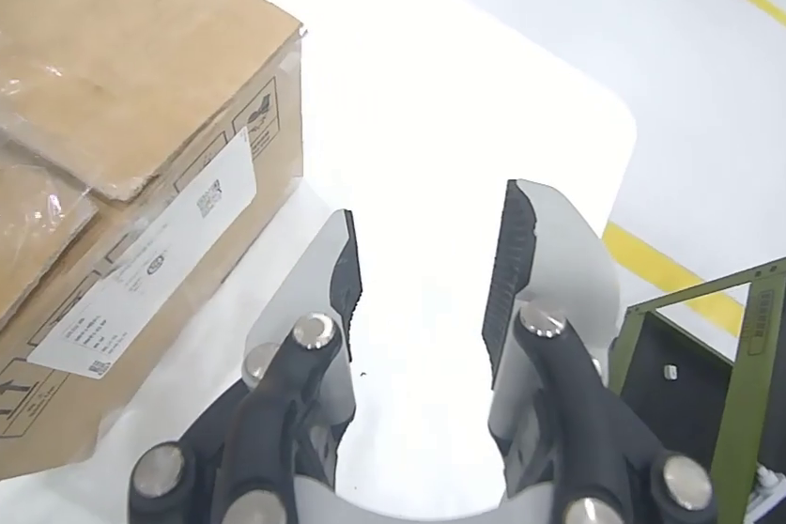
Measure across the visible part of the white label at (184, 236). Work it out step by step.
Physical span ≈ 12.8 cm
Opposite edges: (61, 369), (253, 163)
Apparent span = √((253 - 61)² + (369 - 163)²) = 282 px
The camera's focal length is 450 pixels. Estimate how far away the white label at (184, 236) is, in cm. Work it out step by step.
Distance = focal length × physical span / apparent span = 450 × 12.8 / 282 = 20.4 cm
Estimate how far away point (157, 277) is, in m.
0.225
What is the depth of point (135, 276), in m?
0.203
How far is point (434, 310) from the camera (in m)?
0.354
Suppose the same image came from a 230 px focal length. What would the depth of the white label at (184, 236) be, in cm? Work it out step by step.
Distance = focal length × physical span / apparent span = 230 × 12.8 / 282 = 10.4 cm
